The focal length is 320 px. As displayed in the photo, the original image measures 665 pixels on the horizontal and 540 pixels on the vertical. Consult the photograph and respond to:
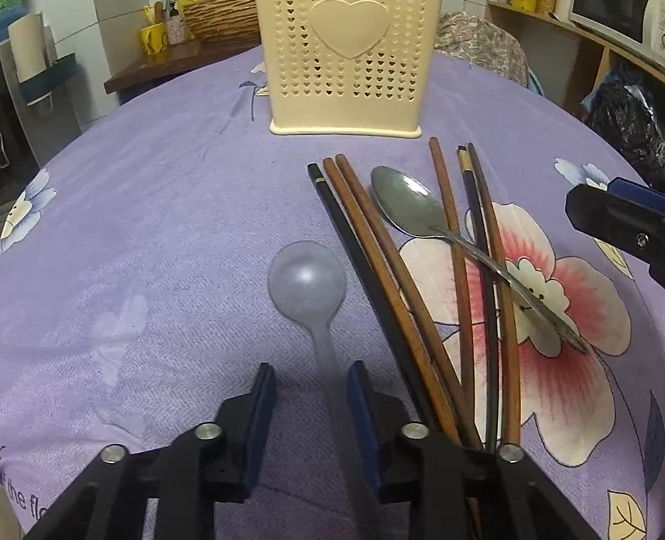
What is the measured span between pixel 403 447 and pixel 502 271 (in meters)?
0.116

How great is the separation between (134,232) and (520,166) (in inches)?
12.25

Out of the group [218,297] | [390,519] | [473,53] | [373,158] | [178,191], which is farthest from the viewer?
[473,53]

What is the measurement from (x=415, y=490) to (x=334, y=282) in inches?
3.83

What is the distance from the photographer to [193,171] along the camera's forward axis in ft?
0.724

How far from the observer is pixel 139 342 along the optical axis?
13.0 cm

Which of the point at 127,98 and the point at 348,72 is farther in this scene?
the point at 127,98

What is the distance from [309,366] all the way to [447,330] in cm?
6.5

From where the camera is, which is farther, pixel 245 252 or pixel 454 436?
pixel 245 252

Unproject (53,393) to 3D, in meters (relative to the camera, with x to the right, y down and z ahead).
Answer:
(-0.138, 0.060, 0.106)

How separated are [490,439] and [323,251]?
0.378 feet

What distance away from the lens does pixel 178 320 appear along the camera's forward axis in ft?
0.457

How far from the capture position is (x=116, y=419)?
10.5 cm

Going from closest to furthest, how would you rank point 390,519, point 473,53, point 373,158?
point 390,519, point 373,158, point 473,53

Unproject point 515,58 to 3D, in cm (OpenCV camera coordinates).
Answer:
(53.2, -61.0, 66.0)

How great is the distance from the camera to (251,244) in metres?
0.172

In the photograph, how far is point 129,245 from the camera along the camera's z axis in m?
0.171

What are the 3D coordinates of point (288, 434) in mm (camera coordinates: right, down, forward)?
(-16, 62, 110)

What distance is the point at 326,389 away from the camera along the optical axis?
12.2 centimetres

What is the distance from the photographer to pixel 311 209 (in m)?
0.192

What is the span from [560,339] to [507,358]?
4.4cm

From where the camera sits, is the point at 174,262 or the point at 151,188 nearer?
the point at 174,262

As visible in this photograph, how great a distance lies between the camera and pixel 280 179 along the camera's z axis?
0.692 ft
